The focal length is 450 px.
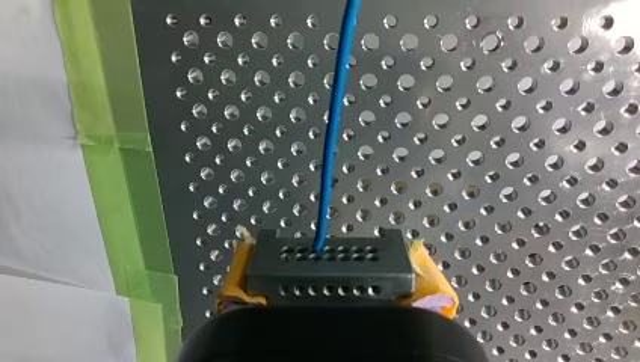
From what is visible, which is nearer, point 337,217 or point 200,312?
point 337,217

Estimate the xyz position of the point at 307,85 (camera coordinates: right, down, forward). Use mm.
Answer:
(-8, -60, 252)

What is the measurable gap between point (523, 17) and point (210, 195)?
0.664 feet

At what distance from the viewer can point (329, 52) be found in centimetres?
24.2

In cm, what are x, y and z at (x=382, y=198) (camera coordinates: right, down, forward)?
(3.7, 0.3, 27.5)

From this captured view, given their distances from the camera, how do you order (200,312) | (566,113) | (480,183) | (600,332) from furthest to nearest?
(200,312) > (600,332) > (480,183) > (566,113)

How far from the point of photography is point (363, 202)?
0.274 meters

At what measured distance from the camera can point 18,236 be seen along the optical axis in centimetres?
34.2

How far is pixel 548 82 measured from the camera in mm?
228

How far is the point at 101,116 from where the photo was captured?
286mm

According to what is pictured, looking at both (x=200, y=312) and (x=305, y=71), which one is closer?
(x=305, y=71)

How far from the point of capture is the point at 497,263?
0.273m

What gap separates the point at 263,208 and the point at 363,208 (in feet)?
0.209

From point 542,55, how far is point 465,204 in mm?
87

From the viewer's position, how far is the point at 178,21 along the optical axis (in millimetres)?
252

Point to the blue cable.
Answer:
(329, 128)

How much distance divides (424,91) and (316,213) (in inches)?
3.85

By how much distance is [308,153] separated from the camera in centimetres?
26.8
